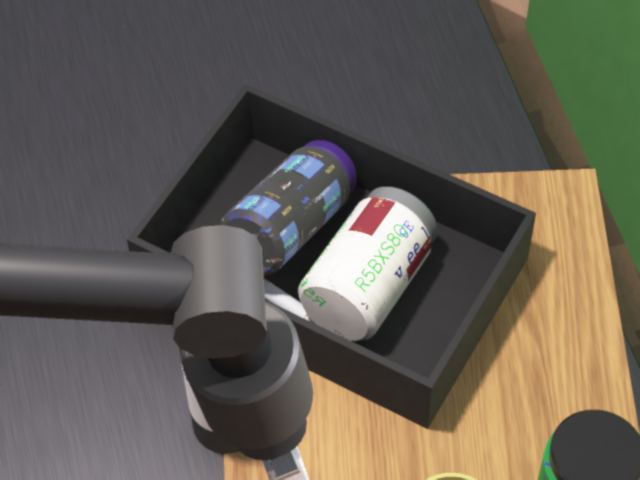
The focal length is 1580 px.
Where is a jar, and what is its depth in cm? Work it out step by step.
Position in the image: (368, 264)
Edge pixels: (324, 327), (413, 196)
Size in pixels = √((413 − 324)² + (327 − 196)²) = 158 px
Physical size ≈ 14.1 cm
Depth = focal length × physical size ÷ size in pixels = 1580 × 14.1 ÷ 158 = 141.0 cm
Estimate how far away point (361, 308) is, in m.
1.343
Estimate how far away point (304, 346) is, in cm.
136.3
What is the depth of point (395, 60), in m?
1.590
